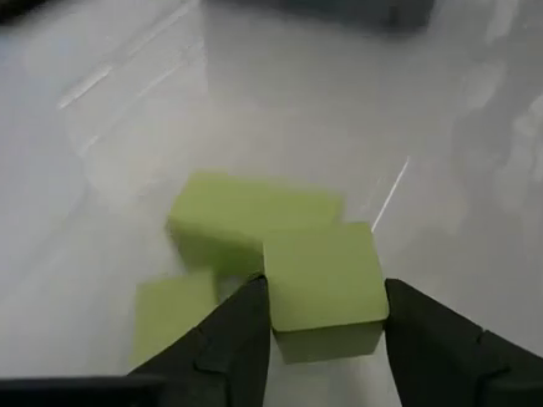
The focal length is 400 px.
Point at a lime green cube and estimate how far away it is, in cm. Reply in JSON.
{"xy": [320, 286], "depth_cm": 10.1}
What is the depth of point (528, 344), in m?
0.140
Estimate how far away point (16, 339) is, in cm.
14.9
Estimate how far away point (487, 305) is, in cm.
15.0
